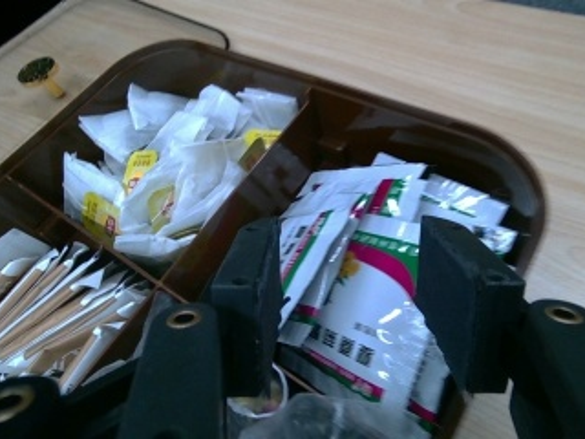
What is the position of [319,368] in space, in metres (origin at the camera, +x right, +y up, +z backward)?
(0.011, -0.063, -0.166)

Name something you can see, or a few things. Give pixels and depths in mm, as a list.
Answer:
- green-and-white sachets (361, 302): 162 mm

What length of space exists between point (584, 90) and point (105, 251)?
0.306 m

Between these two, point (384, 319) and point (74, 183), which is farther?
point (74, 183)

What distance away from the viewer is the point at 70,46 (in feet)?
1.313

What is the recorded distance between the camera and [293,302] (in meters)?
0.165

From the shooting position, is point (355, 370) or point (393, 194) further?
point (393, 194)

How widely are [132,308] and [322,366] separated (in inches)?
3.30

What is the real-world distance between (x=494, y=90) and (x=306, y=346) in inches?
8.22

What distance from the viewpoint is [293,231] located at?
197mm

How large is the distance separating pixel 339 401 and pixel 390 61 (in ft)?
0.811

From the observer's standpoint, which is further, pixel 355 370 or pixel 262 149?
pixel 262 149

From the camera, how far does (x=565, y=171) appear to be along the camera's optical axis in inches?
8.46

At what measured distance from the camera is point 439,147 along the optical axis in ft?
0.614

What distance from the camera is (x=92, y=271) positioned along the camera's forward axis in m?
0.228

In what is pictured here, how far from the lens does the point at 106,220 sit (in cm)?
22.2

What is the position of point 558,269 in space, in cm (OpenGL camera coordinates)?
(13.3, -2.5, -19.0)

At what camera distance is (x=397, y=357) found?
0.478ft
